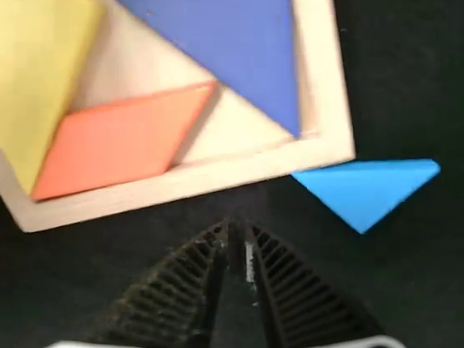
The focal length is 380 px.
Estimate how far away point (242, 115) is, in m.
0.125
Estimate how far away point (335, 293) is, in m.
0.096
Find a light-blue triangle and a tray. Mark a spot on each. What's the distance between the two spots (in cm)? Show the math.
Light-blue triangle: at (367, 187), depth ≈ 12.8 cm
Tray: at (321, 72), depth ≈ 11.6 cm
Offset across the image ≈ 3.9 cm
Depth offset = 12.8 - 11.6 = 1.2 cm
Straight-line distance = √(offset across the image² + depth offset²) = √(3.9² + 1.2²) = 4.1 cm
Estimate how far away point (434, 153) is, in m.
0.130
